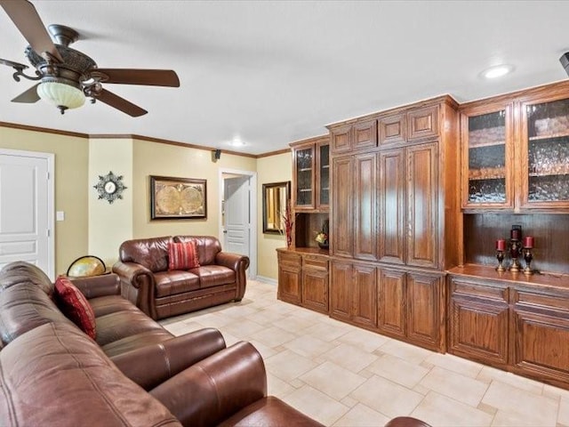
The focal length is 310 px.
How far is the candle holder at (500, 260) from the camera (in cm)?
292.4
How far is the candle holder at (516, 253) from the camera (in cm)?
286.5
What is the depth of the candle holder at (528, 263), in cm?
280.7
